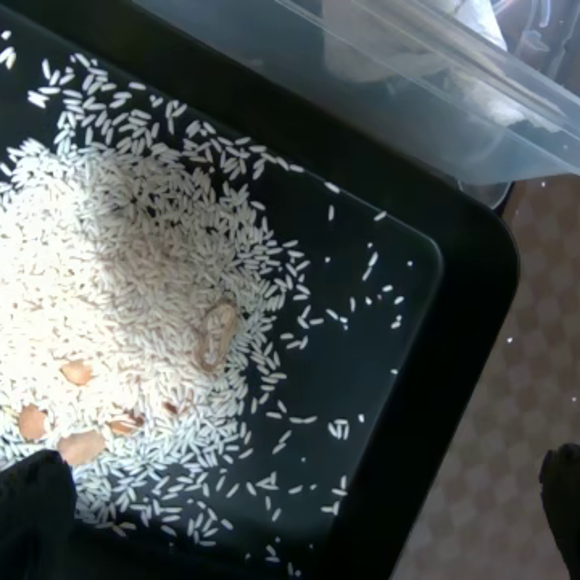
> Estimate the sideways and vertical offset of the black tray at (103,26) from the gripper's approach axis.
The gripper should go 6.9 centimetres to the left and 7.5 centimetres up.
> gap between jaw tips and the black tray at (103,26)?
16.8 centimetres in a straight line.
